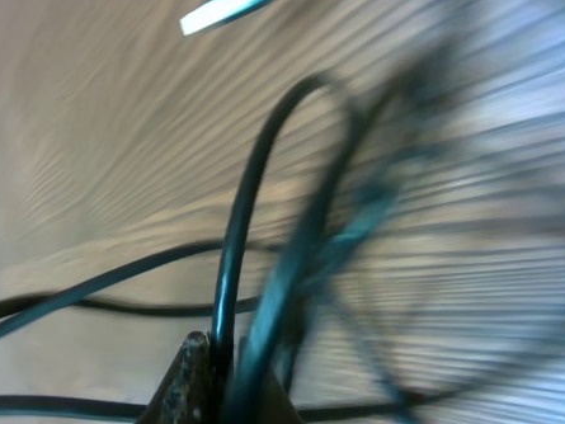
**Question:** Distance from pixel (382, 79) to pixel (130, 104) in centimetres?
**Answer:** 19.1

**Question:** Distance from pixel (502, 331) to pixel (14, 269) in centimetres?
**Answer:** 66.6

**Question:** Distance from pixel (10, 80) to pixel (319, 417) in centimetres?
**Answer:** 47.2

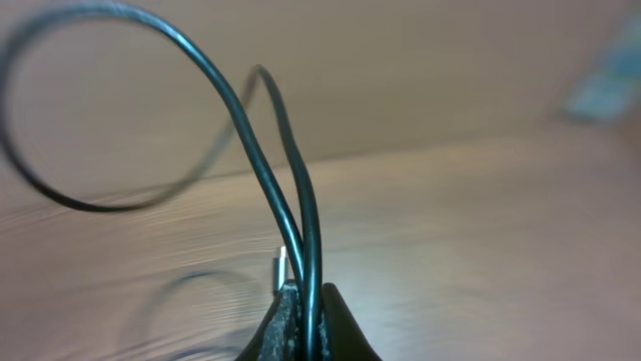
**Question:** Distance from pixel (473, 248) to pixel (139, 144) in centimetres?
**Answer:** 53.2

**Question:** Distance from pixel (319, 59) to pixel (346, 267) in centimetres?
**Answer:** 29.1

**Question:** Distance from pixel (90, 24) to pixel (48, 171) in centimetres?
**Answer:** 31.1

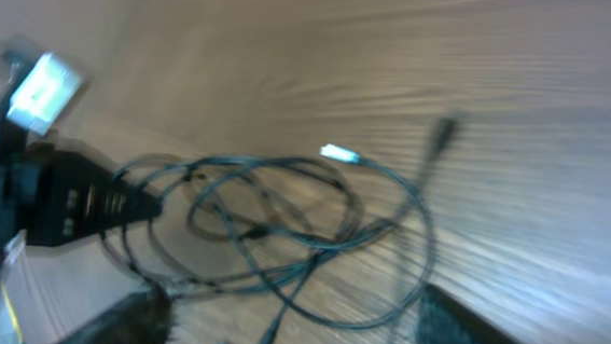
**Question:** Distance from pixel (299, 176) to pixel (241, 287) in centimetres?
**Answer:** 13.4

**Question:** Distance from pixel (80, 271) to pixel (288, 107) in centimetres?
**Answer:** 47.1

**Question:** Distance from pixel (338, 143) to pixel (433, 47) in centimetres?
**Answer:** 13.1

